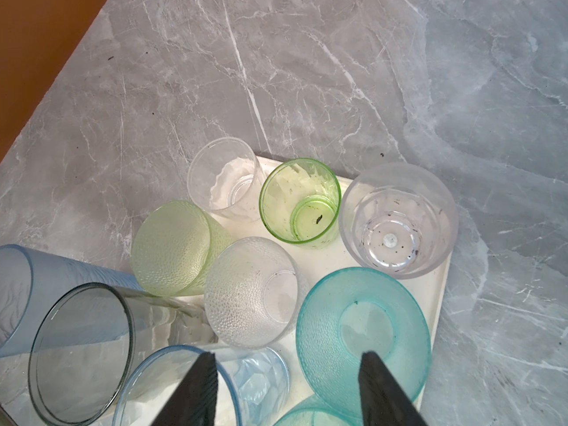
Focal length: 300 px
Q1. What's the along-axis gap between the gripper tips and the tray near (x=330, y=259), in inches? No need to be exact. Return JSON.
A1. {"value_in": 7}

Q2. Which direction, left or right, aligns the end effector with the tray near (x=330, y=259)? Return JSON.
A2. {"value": "right"}

